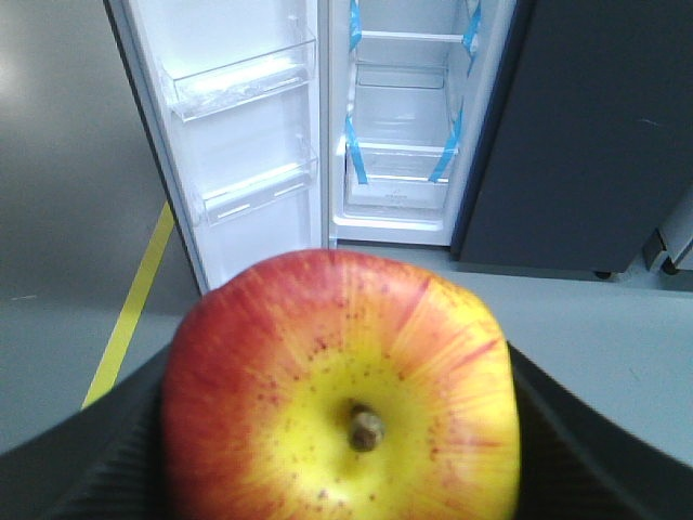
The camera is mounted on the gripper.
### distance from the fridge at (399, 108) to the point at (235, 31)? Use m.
roughly 0.752 metres

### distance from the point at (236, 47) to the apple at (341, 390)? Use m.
roughly 0.963 metres

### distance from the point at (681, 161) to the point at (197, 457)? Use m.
roughly 1.389 metres

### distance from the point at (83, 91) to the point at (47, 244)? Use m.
roughly 0.793 metres

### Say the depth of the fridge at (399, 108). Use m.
Close to 1.601 metres.

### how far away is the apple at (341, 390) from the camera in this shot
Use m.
0.090 metres from the camera.

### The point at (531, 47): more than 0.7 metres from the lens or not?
yep

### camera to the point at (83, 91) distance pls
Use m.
2.113 metres, roughly.

